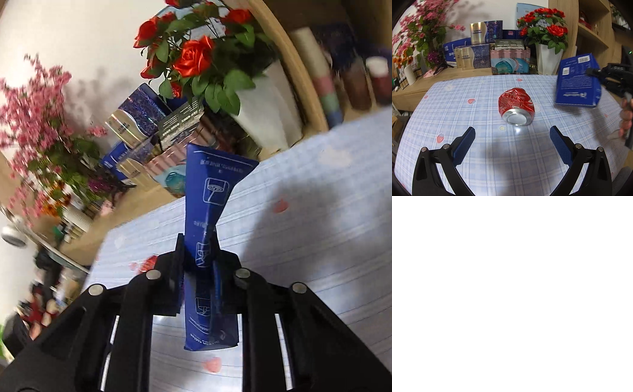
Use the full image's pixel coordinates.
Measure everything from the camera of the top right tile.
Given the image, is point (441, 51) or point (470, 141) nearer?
point (470, 141)

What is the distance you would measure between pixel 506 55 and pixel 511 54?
0.087 feet

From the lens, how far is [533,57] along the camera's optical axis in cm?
63.0

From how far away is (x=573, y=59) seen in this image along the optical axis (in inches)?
8.47

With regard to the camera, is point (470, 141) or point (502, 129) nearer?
point (470, 141)

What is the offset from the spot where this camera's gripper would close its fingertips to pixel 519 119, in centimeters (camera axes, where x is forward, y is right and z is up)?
(7.3, 1.8, -0.8)

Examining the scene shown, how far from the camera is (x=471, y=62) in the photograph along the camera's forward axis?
54.5 centimetres

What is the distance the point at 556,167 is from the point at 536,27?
1.655 ft

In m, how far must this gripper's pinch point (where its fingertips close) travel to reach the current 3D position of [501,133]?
0.09

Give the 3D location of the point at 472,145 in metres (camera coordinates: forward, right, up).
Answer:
(0.178, -0.088, -0.101)

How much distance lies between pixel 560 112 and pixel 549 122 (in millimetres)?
64

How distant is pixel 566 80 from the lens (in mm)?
226

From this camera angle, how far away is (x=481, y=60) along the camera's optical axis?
546mm

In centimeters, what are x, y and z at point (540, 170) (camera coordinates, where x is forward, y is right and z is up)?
(14.0, 5.8, -14.1)

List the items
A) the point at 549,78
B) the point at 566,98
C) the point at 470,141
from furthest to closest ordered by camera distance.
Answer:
the point at 549,78
the point at 566,98
the point at 470,141

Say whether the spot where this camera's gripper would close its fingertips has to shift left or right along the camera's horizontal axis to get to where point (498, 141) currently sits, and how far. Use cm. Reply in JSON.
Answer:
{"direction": "left", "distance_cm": 3.0}

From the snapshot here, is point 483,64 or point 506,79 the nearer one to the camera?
point 506,79

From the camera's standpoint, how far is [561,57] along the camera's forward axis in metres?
0.48

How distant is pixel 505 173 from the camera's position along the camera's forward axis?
13.7 cm

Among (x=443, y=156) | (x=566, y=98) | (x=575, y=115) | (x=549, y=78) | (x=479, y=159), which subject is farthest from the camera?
(x=549, y=78)

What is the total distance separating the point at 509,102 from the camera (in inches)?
8.45

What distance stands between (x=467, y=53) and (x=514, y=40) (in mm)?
322

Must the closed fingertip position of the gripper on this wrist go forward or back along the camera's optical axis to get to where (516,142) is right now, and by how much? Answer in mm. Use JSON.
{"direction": "forward", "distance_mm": 61}

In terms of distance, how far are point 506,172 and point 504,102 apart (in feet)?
0.51

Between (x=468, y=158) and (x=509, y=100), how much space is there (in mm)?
166

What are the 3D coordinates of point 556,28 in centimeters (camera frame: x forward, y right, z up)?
(28.1, 19.5, 31.7)

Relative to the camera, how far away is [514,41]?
0.51m
